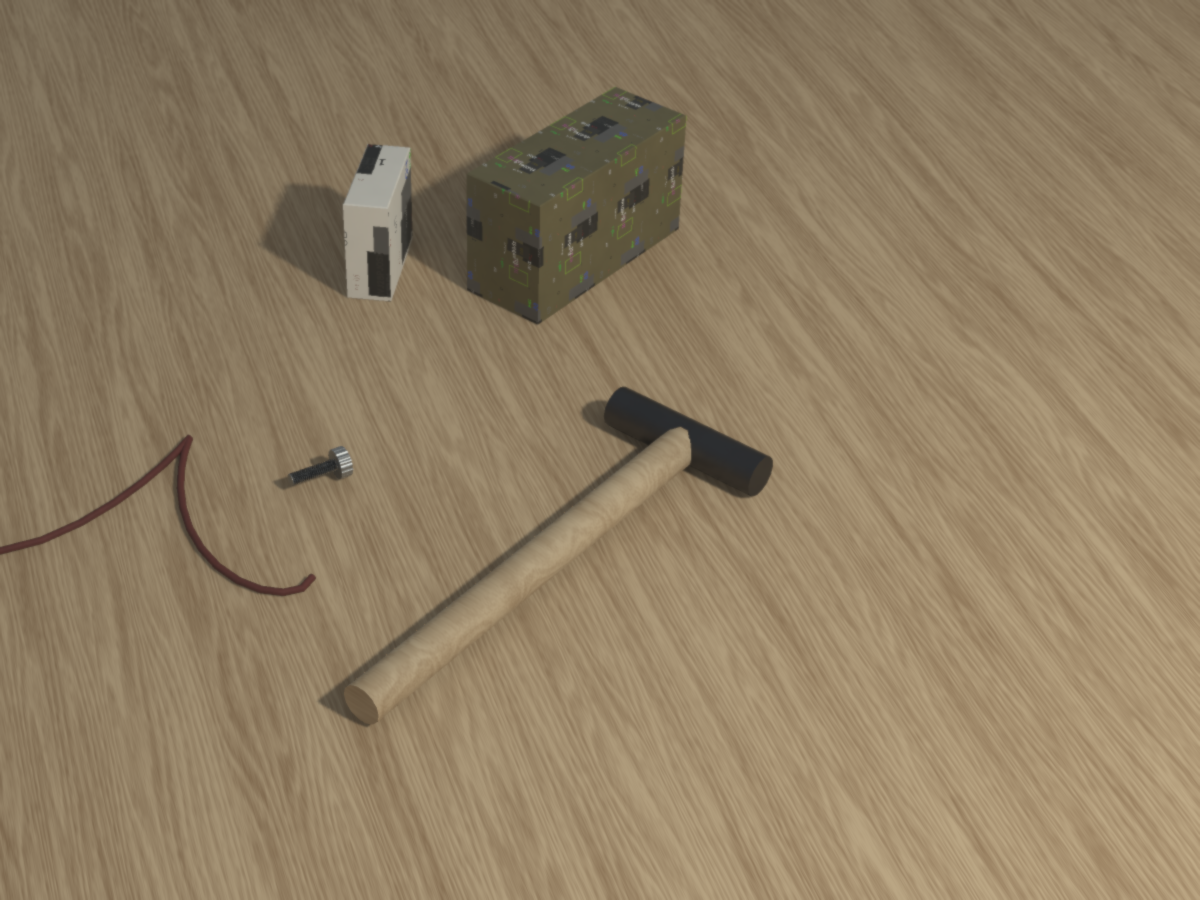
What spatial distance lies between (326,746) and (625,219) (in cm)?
49.3

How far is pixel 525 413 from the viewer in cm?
129.4

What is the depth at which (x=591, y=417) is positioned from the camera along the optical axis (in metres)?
1.293

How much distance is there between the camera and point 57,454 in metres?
1.245

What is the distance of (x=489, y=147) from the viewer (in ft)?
5.103

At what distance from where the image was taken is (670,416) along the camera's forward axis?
4.111ft

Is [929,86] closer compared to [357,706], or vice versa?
[357,706]

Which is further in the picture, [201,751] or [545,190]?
[545,190]

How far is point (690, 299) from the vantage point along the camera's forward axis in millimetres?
1402

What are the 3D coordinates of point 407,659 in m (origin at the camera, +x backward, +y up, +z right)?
(-1.080, -0.112, -0.103)

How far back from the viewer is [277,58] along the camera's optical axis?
1656mm

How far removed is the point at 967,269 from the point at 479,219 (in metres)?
0.355

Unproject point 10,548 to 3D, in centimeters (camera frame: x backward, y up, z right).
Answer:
(-117.0, -5.7, -34.0)

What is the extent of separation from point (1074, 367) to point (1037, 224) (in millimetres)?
180

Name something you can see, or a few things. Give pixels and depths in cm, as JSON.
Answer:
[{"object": "bolt", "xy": [334, 465], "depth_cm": 122.8}]

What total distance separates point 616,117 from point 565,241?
111 mm

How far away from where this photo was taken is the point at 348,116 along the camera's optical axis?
1585 millimetres

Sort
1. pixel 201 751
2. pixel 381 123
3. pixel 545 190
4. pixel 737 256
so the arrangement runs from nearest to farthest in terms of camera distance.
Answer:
pixel 201 751 < pixel 545 190 < pixel 737 256 < pixel 381 123
